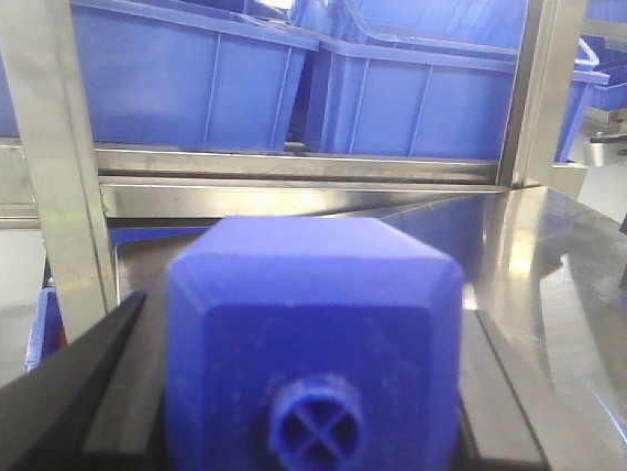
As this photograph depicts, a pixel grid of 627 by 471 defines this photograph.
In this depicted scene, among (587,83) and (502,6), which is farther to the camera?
(502,6)

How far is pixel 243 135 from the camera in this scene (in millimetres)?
740

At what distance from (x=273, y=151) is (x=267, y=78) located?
3.78 inches

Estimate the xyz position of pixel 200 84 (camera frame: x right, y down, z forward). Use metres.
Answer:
(-0.143, -0.192, 0.684)

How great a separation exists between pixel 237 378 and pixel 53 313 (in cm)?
103.1

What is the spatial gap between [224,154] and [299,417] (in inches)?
24.47

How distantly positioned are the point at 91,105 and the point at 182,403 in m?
0.64

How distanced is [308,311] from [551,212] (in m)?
0.73

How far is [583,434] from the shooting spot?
7.7 cm

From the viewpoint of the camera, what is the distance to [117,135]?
66.9cm

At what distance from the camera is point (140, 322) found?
0.10 m

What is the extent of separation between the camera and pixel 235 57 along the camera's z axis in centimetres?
68.9

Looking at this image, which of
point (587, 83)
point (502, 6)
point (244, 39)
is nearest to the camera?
point (244, 39)

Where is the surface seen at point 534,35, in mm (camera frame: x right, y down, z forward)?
(285, -259, 711)

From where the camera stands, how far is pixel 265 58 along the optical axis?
0.71 meters

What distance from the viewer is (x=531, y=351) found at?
460 mm

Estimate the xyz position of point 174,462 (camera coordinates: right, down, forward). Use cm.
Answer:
(-2.0, 3.2, 7.8)

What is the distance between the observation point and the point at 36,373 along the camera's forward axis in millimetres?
81

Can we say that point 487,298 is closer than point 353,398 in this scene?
No

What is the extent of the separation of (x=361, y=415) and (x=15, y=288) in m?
1.98

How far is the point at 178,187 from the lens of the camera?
2.022ft

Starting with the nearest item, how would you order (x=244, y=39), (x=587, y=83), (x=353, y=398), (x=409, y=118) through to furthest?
(x=353, y=398) → (x=244, y=39) → (x=409, y=118) → (x=587, y=83)

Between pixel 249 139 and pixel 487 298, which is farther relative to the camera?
pixel 249 139
